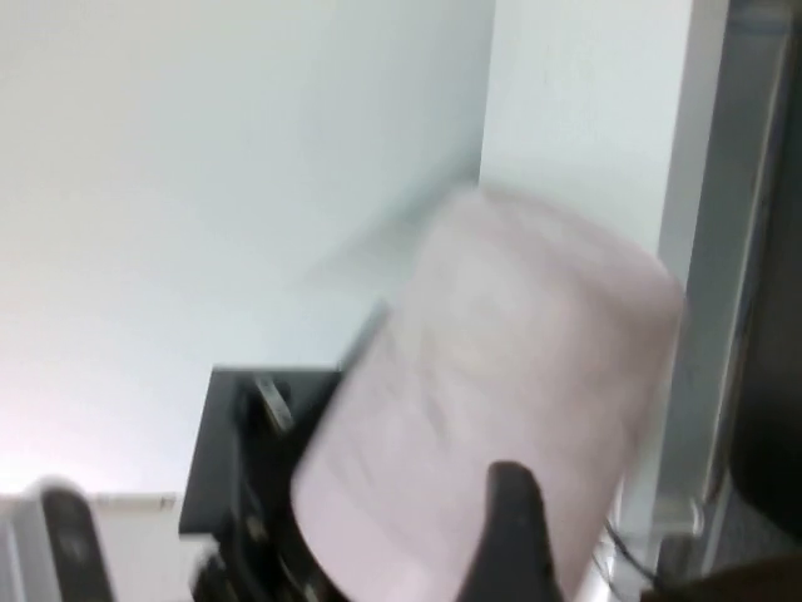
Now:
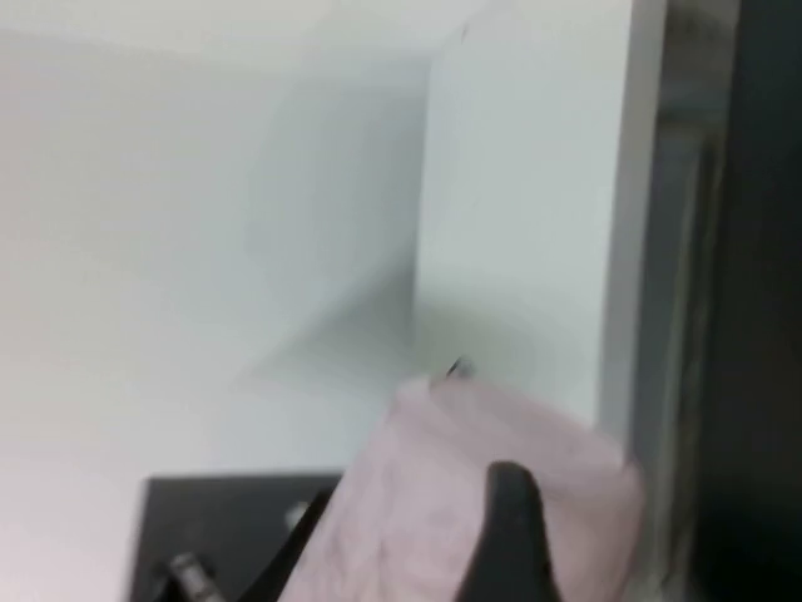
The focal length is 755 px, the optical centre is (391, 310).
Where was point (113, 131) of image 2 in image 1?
[183, 32]
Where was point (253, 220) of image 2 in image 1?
[318, 124]
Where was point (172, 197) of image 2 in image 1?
[239, 100]
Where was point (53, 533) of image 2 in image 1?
[132, 419]
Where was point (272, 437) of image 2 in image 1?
[334, 338]
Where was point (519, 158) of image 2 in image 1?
[588, 57]
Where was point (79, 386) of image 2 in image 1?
[154, 283]
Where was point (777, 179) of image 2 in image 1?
out of view
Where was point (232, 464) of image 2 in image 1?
[296, 362]
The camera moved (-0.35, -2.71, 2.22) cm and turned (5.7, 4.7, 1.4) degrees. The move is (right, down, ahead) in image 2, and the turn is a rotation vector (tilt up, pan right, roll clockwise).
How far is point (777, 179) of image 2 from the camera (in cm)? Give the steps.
Match in image 1: out of view, so can't triangulate
Estimated depth ≈ 55.0 cm
